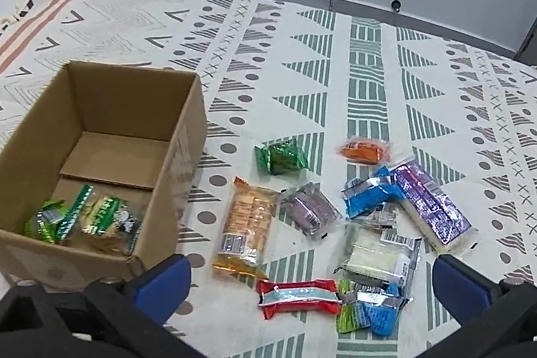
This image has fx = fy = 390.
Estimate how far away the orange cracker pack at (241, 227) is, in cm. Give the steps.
Physical span: about 4.1 cm
Opposite edges: (224, 223), (268, 235)
Span in the image = sqrt((268 - 224)^2 + (235 - 223)^2) = 46 px
Distance = focal length * physical span / span in the image = 390 * 4.1 / 46 = 34.8 cm
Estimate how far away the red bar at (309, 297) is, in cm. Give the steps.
Physical span: about 6.6 cm
Opposite edges: (259, 301), (338, 296)
Span in the image = sqrt((338 - 259)^2 + (301 - 296)^2) = 79 px
Distance = focal length * physical span / span in the image = 390 * 6.6 / 79 = 32.6 cm
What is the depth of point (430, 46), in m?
0.654
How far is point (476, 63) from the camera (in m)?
0.645
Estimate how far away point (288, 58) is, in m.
0.560
